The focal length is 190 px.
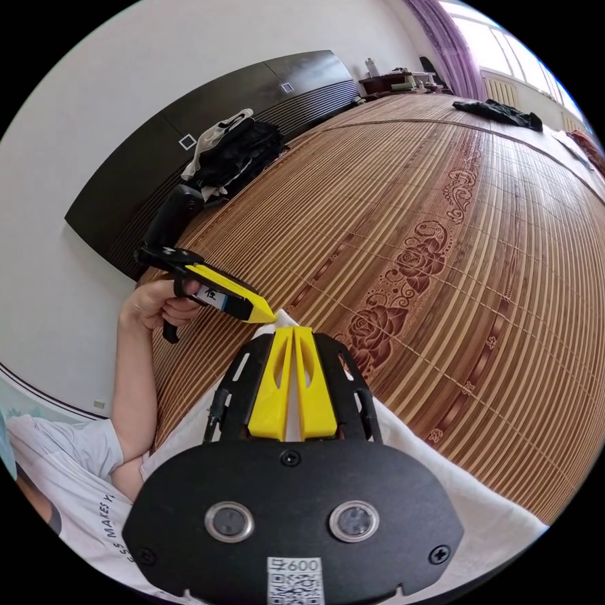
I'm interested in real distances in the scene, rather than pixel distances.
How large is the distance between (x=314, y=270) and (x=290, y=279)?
39 mm

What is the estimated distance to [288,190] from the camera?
0.481 metres

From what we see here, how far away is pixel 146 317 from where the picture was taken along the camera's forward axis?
22.1cm

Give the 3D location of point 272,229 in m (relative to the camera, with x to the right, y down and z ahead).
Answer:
(-0.064, -0.159, 0.400)

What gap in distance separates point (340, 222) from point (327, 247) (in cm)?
6.0

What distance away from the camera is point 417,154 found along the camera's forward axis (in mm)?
311

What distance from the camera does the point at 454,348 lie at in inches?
5.71

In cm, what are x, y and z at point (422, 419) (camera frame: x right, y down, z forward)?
(10.6, 10.1, 13.0)

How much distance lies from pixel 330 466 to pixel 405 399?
0.141m

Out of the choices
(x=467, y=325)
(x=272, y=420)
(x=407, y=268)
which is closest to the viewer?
(x=272, y=420)

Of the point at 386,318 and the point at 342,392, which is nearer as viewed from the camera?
the point at 342,392

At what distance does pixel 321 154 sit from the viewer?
1.740 ft

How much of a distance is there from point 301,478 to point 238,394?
4.2cm

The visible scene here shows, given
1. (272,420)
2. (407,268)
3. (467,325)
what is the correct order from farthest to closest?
(407,268), (467,325), (272,420)

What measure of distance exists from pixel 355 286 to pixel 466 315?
5.17 inches

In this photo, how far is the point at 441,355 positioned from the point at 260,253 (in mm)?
342

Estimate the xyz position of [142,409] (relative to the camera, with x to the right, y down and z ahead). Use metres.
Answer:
(-0.292, 0.194, 0.241)

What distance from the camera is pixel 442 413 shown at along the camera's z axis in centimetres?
12.4

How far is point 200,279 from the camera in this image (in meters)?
0.184

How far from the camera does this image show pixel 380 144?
16.02 inches

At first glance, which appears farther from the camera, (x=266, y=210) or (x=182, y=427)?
(x=266, y=210)

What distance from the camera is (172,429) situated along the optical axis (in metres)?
0.249

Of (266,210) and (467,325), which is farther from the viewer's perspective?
(266,210)
